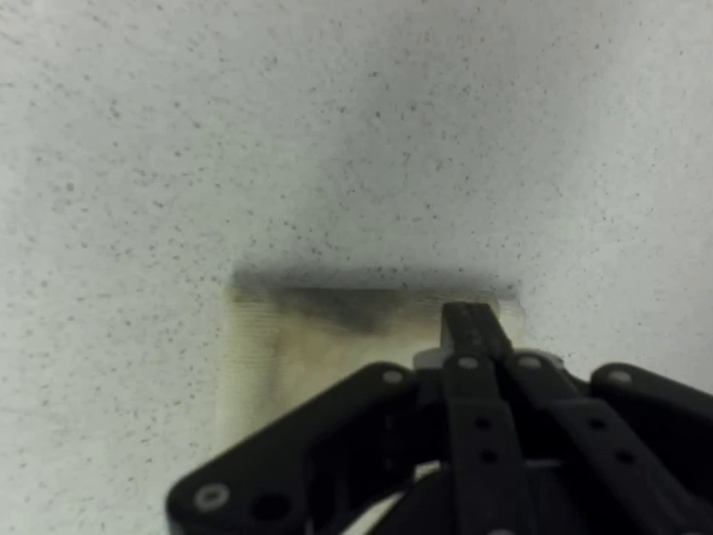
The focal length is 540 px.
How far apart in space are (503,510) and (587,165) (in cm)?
27.6

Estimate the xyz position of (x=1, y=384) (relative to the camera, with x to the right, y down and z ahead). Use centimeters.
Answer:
(-13.1, 4.3, 20.3)

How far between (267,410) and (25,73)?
0.521 feet

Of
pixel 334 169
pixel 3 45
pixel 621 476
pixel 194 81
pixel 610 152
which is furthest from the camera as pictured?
pixel 610 152

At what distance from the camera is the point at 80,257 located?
0.679 ft

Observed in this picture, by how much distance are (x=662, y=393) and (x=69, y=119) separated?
0.666 ft

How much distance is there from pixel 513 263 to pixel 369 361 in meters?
0.103

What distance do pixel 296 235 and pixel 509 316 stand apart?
0.132 metres

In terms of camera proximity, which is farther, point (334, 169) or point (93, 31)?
point (334, 169)

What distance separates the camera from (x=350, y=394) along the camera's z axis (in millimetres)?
114

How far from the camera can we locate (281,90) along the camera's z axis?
0.746 feet

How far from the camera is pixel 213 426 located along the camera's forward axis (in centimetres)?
24.1

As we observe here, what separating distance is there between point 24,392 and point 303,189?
0.134 metres

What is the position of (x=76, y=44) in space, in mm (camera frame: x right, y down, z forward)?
(-99, -79, 194)

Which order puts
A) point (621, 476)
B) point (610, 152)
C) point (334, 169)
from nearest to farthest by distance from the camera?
point (621, 476), point (334, 169), point (610, 152)

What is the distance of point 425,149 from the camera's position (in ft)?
0.859

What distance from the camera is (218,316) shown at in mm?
233

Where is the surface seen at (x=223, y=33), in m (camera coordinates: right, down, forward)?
(-0.052, -0.091, 0.214)

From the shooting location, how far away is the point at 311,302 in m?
0.246

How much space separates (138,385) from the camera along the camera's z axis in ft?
0.736

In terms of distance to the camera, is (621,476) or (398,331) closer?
(621,476)

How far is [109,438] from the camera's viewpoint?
8.78 inches

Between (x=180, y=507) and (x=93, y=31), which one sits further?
(x=93, y=31)
